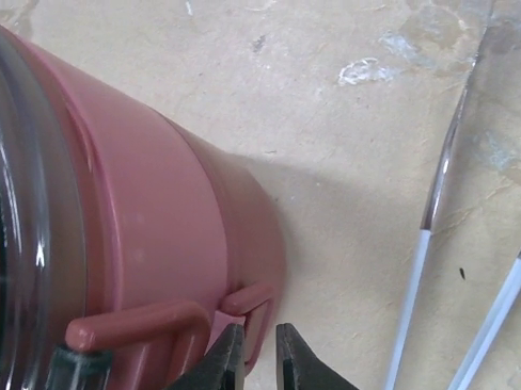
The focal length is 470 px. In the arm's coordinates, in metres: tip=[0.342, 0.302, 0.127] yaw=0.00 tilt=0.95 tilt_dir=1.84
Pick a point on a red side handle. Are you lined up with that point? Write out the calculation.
Red side handle: at (248, 304)
Going straight down, the gripper lands at: (330, 327)
Error right in the picture ~ -0.012 m
Error up in the picture ~ 0.013 m
Picture right, in the arm's axes = (cos(yaw), sin(yaw)) = (cos(0.00), sin(0.00)) = (1.000, 0.000)
Picture up, in the arm's axes = (-sin(yaw), cos(yaw)) = (0.000, 1.000)
Move = error right * picture right + error up * picture up = -0.012 * (1.000, 0.000) + 0.013 * (0.000, 1.000) = (-0.012, 0.013) m
Target = tip + move = (0.342, 0.302) + (-0.012, 0.013) = (0.330, 0.315) m
Length of the move = sqrt((-0.012)**2 + 0.013**2) = 0.018 m
Lined up (within 0.02 m)? 0.018 < 0.02, so yes
